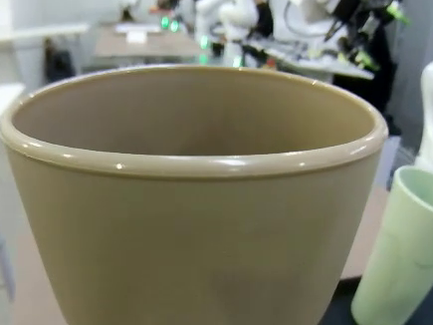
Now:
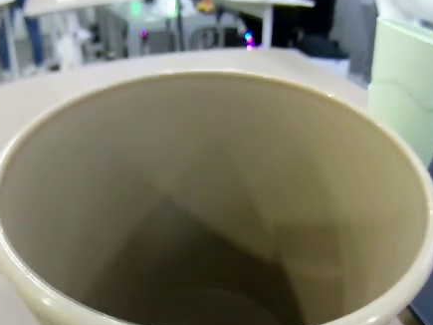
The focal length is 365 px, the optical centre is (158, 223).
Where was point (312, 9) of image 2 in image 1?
[371, 81]
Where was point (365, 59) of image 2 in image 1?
[418, 133]
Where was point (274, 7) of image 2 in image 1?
[334, 76]
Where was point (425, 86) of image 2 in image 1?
[420, 245]
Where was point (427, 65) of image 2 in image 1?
[425, 229]
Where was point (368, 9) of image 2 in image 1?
hidden
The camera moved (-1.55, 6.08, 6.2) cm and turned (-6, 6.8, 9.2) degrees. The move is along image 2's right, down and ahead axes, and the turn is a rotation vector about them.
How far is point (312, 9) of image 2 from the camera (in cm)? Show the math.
In image 1: (371, 81)
Lens distortion: too large to triangulate
Depth ≈ 189.3 cm
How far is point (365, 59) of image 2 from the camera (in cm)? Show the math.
In image 1: (418, 133)
Lens distortion: too large to triangulate
Depth ≈ 280.5 cm
